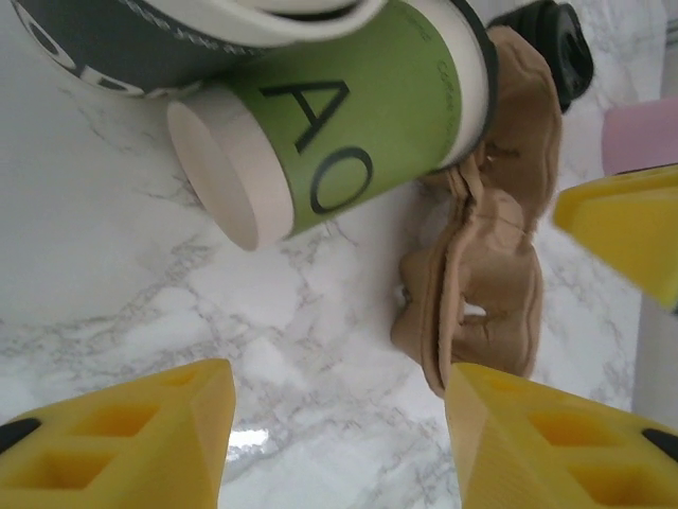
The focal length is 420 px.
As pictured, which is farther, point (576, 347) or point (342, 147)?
point (576, 347)

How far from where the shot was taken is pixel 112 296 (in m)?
0.160

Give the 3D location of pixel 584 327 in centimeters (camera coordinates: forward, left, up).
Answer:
(47.7, -28.6, -8.6)

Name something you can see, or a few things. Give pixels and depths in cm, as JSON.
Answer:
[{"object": "cup", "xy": [350, 116], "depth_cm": 14.2}]

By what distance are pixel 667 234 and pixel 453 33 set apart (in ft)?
0.335

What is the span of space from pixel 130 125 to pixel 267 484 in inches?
7.06

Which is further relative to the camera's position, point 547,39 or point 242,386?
point 547,39

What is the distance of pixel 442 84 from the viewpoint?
0.515 feet

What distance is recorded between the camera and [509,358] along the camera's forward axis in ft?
0.873

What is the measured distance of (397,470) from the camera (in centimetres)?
27.3

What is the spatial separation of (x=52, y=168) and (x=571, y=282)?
0.471 m

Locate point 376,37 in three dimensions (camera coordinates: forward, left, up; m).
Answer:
(0.146, -0.014, 0.076)

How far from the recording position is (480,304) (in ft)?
0.916

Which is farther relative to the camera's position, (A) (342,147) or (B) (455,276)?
(B) (455,276)

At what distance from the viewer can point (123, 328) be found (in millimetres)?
163

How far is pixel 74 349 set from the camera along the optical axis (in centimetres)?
15.3

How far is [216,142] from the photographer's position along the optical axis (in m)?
0.129

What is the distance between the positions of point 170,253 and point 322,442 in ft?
0.442
